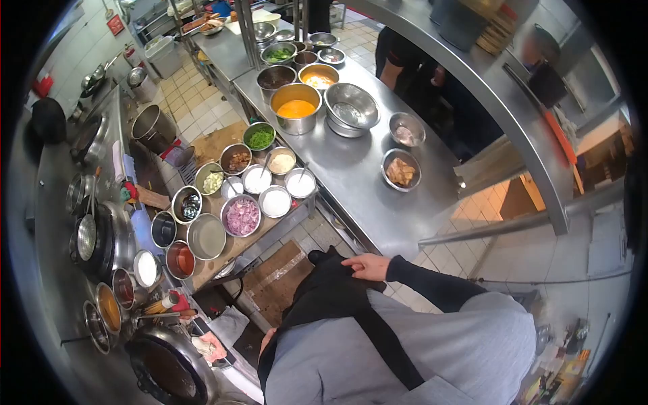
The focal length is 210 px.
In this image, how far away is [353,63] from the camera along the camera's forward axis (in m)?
1.15

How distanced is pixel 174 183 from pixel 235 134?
72.4 cm

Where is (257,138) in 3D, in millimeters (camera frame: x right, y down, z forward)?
(-295, -283, 861)

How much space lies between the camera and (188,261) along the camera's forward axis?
0.78m

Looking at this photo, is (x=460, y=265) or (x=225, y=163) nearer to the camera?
(x=225, y=163)

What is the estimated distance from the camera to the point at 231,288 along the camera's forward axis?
136.6cm

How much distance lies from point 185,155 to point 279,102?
1.15 metres

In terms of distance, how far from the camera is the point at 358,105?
2.638 feet

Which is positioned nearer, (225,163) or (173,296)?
(173,296)

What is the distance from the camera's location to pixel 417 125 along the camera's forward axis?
0.79 metres

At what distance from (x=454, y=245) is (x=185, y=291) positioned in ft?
6.72

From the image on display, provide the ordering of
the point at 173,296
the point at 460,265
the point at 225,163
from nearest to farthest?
the point at 173,296
the point at 225,163
the point at 460,265

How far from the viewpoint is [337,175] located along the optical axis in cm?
79.1

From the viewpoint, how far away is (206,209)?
2.715ft

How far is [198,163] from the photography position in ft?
5.39

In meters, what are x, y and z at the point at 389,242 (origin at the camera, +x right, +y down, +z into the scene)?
(0.245, 0.151, 0.745)

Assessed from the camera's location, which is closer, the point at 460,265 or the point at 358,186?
the point at 358,186

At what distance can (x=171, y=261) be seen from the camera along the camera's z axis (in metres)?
0.68

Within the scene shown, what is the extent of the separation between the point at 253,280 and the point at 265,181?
0.94 metres

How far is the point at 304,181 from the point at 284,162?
119mm

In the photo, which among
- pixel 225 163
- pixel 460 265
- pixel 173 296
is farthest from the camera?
pixel 460 265

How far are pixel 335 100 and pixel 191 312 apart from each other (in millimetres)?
1052

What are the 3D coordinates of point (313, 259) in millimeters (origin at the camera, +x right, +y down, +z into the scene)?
(-71, 400, 1426)
